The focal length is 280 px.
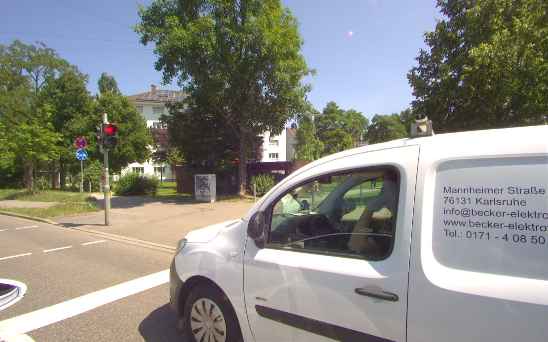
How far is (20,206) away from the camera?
518 inches

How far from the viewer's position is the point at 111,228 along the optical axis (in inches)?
321

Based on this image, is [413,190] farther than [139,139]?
No

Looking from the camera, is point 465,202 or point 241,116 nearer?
point 465,202

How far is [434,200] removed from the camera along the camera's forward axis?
1464mm

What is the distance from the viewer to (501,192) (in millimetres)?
1374

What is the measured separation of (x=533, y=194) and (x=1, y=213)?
16.9 meters

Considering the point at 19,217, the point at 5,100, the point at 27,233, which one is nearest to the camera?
the point at 27,233

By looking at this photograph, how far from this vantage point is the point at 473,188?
4.76 feet

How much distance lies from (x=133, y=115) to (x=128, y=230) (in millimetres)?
25324

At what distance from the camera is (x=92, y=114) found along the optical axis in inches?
1176

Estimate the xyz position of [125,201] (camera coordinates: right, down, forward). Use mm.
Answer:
(-8017, 1309, 15117)

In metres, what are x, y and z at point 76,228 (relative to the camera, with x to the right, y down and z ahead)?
(-5.94, 1.51, 8.43)

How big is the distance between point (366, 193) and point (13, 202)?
20.9 meters

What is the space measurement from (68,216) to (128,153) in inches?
790

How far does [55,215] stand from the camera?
10224 millimetres

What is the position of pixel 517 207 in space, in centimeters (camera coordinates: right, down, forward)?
(115, 14, 132)

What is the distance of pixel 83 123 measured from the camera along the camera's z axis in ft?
103

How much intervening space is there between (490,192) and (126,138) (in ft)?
107

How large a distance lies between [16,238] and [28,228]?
1.65 metres

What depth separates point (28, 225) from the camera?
29.1 feet

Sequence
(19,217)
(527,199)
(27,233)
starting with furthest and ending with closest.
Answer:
(19,217) → (27,233) → (527,199)

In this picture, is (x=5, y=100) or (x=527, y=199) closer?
(x=527, y=199)
